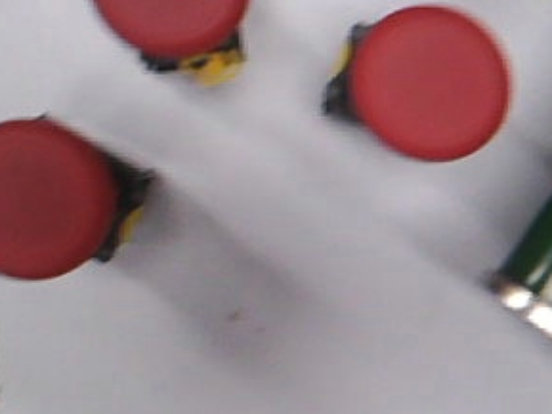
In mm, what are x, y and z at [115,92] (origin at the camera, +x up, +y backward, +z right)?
(36, -289, -50)

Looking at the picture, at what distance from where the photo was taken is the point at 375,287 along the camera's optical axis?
29.5 centimetres

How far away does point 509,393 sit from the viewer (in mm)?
298

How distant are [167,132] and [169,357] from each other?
0.229 feet

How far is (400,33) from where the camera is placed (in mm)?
216

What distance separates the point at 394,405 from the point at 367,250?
49 millimetres

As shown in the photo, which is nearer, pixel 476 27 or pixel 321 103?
pixel 476 27

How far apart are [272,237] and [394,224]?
0.126 feet

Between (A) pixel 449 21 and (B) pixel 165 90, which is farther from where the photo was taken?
(B) pixel 165 90

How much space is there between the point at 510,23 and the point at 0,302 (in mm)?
180

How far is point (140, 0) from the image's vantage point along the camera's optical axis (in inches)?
8.44

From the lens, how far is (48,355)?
29.5cm

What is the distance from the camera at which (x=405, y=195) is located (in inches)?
11.54

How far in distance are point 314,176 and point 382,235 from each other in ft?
0.093

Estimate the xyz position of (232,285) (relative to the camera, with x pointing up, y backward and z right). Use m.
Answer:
(-0.024, -0.294, -0.014)

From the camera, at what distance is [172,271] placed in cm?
29.4

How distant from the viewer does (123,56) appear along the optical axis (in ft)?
0.947

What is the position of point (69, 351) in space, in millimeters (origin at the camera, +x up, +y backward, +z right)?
(-44, -295, -63)

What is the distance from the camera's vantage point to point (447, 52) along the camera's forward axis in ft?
0.709

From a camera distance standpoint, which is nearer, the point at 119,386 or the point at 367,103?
the point at 367,103

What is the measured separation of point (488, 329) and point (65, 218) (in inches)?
5.65
